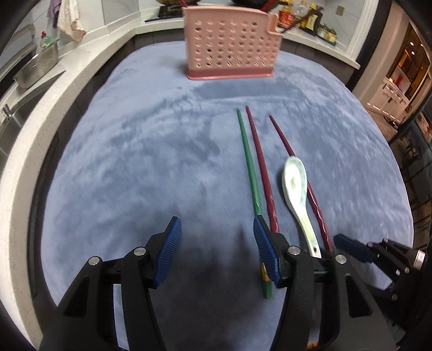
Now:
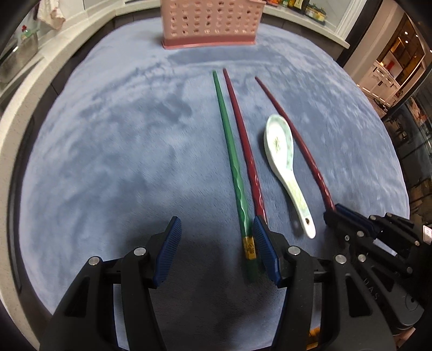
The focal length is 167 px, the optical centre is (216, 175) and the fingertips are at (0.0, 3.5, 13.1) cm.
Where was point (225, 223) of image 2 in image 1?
[247, 251]
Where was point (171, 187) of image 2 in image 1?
[203, 220]
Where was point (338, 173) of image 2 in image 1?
[345, 205]
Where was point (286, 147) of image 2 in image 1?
[301, 185]
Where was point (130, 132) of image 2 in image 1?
[164, 167]
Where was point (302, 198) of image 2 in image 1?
[311, 230]
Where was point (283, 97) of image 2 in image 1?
[299, 135]
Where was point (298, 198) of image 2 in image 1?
[308, 230]
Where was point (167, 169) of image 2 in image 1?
[199, 204]
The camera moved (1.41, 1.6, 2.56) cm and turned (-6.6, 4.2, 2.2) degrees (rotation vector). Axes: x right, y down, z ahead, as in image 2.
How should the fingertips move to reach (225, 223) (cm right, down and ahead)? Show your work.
In image 1: (247, 251)
Lens distortion: too large to triangulate
Depth ≈ 12.9 cm
Right of the camera = (x - centre x) * depth / focal length = (225 - 216) * 12.9 / 167 = 0.7 cm
Down from the camera = (y - centre y) * depth / focal length = (223 - 175) * 12.9 / 167 = 3.7 cm
Offset = (right, down, depth) - fingertips = (0.7, 3.7, 12.9) - (0.0, 3.5, 13.1) = (0.7, 0.2, -0.2) cm
Between the fingers? yes
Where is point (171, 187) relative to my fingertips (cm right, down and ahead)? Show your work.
In image 1: (203, 220)
Lens distortion: small
With the camera's turn undone = (203, 220) rotated by (6.6, -4.2, -2.2) degrees = (192, 201)
Disparity in x = 192 - 171 = 21 px
Pixels from centre = 192 - 216 = -24 px
Depth = (focal length * move right - pixels from centre * move ahead) / disparity = (167 * 1.41 - (-24) * 2.56) / 21 = (235.47 - (-61.44)) / 21 = 296.91 / 21 = 14.1 cm
Right of the camera = (x - centre x) * depth / focal length = (171 - 216) * 14.1 / 167 = -3.8 cm
Down from the camera = (y - centre y) * depth / focal length = (187 - 175) * 14.1 / 167 = 1.0 cm
Offset = (right, down, depth) - fingertips = (-3.8, 1.0, 14.1) - (0.0, 3.5, 13.1) = (-3.8, -2.5, 1.0) cm
Between the fingers? no
